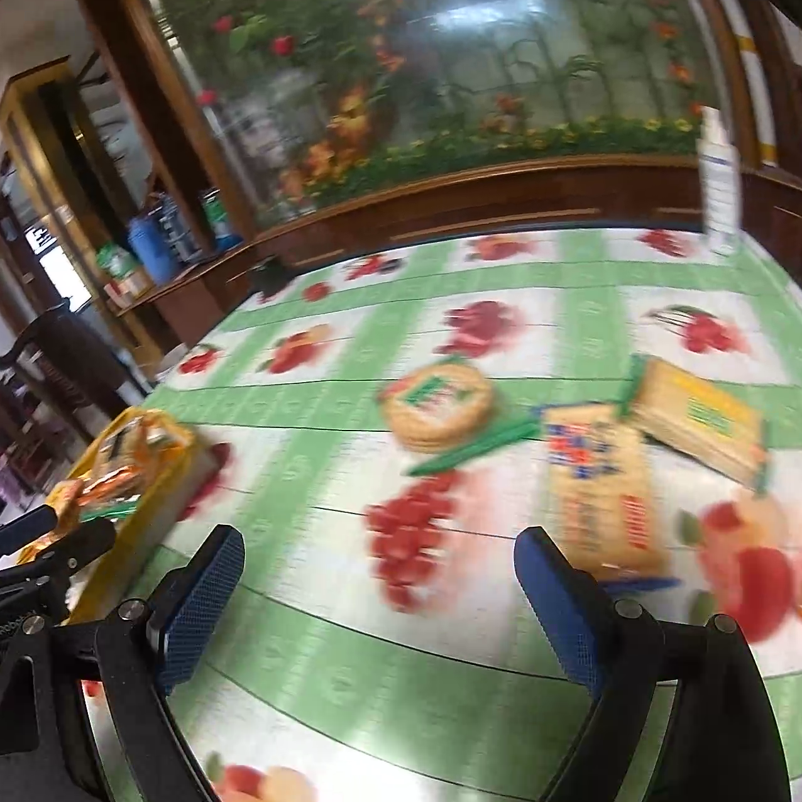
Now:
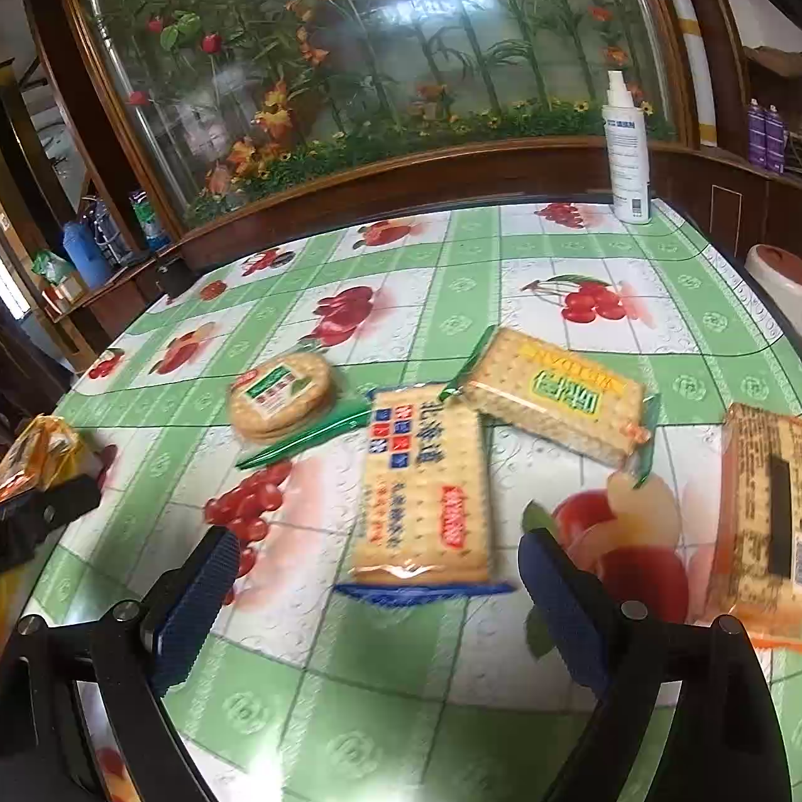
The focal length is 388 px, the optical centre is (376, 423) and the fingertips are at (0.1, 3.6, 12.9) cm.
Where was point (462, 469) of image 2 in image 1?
[638, 481]
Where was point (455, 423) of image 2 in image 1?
[627, 441]
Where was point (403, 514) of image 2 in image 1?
[592, 520]
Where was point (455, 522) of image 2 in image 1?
[638, 527]
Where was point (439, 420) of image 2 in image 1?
[612, 437]
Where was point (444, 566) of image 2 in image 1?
[633, 565]
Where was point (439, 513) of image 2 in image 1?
[623, 520]
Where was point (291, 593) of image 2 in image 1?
[476, 597]
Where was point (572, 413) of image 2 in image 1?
[717, 436]
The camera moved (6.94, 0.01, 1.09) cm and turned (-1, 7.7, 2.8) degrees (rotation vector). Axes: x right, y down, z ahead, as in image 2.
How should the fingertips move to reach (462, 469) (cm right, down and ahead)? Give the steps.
Match in image 1: (638, 481)
Lens distortion: too large to triangulate
Depth: about 16.2 cm
Right of the camera = (x - centre x) * depth / focal length = (462 - 376) * 16.2 / 388 = 3.6 cm
Down from the camera = (y - centre y) * depth / focal length = (469 - 423) * 16.2 / 388 = 1.9 cm
Offset = (right, down, depth) - fingertips = (3.6, 1.9, 16.2) - (0.1, 3.6, 12.9) = (3.5, -1.7, 3.3) cm
If I closed now, would that point be between the fingertips? no
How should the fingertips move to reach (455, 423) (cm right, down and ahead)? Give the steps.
Match in image 1: (627, 441)
Lens distortion: too large to triangulate
Depth: about 18.0 cm
Right of the camera = (x - centre x) * depth / focal length = (455 - 376) * 18.0 / 388 = 3.7 cm
Down from the camera = (y - centre y) * depth / focal length = (423 - 423) * 18.0 / 388 = 0.0 cm
Offset = (right, down, depth) - fingertips = (3.7, 0.0, 18.0) - (0.1, 3.6, 12.9) = (3.6, -3.6, 5.1) cm
If I closed now, would that point be between the fingertips? no
